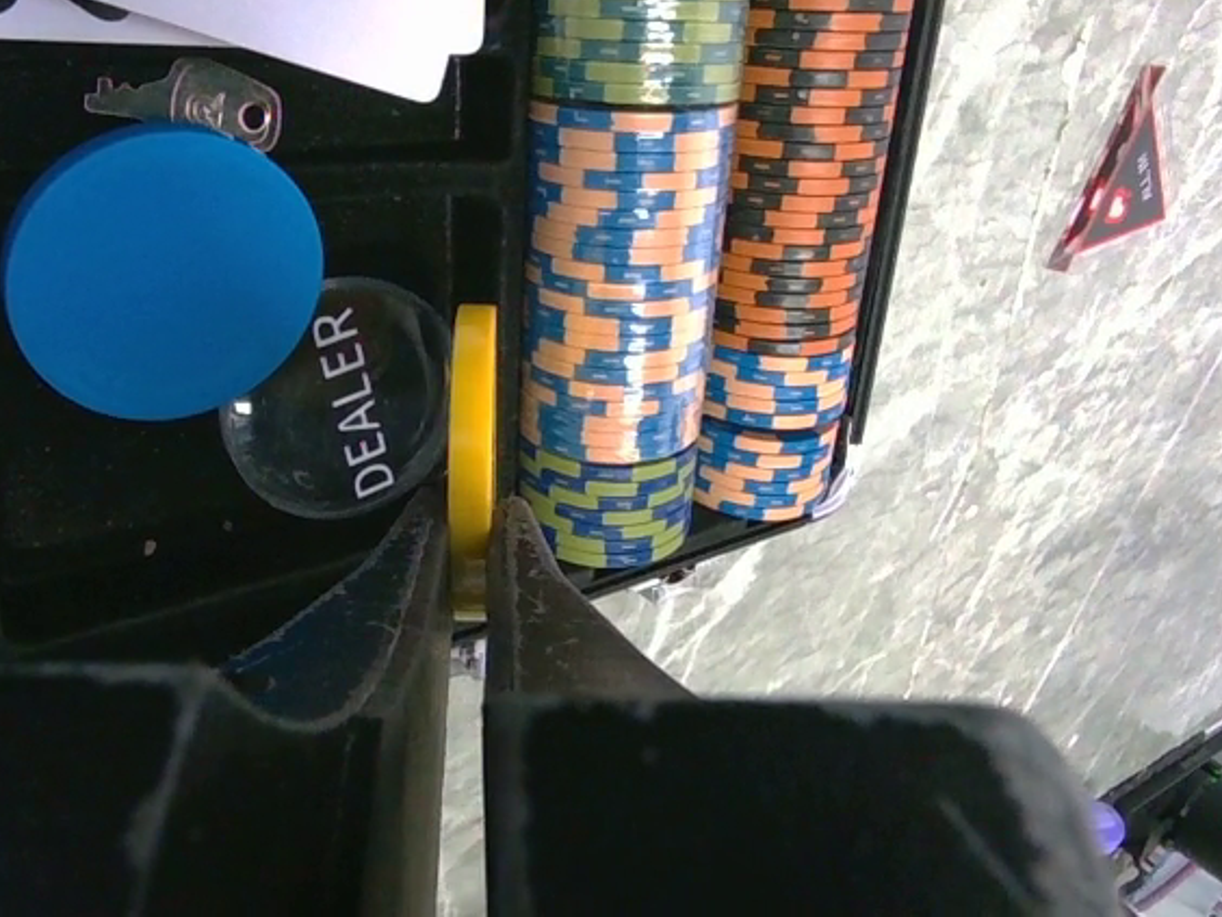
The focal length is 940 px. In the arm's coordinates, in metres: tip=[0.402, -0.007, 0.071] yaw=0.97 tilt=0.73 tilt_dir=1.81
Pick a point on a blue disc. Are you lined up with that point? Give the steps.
Blue disc: at (165, 239)
Going straight down, the gripper lands at: (363, 413)
Offset right in the image: about -0.037 m
Offset up in the image: about 0.041 m
Image right, in the arm's axes = (cos(yaw), sin(yaw)) = (cos(0.97), sin(0.97)) = (0.565, 0.825)
Image up, in the arm's axes = (-sin(yaw), cos(yaw)) = (-0.825, 0.565)
Move = offset right * image right + offset up * image up = -0.037 * (0.565, 0.825) + 0.041 * (-0.825, 0.565) = (-0.055, -0.007) m
New position = tip + move = (0.402, -0.007) + (-0.055, -0.007) = (0.347, -0.014) m
Distance to move = sqrt((-0.055)^2 + (-0.007)^2) = 0.055 m
Lined up (within 0.02 m)? 0.055 >= 0.02, so no
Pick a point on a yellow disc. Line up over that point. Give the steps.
Yellow disc: at (471, 354)
Going straight down, the gripper lands at: (363, 413)
Offset right in the image: about -0.006 m (measured in the arm's xy plane; from this camera angle, the point appears right of the landing spot)
Offset up in the image: about 0.030 m
Image right, in the arm's axes = (cos(yaw), sin(yaw)) = (cos(0.97), sin(0.97)) = (0.565, 0.825)
Image up, in the arm's axes = (-sin(yaw), cos(yaw)) = (-0.825, 0.565)
Move = offset right * image right + offset up * image up = -0.006 * (0.565, 0.825) + 0.030 * (-0.825, 0.565) = (-0.028, 0.012) m
New position = tip + move = (0.402, -0.007) + (-0.028, 0.012) = (0.374, 0.005) m
Distance to move = sqrt((-0.028)^2 + 0.012^2) = 0.030 m
Lined up before the move (within 0.02 m)? 0.030 >= 0.02, so no
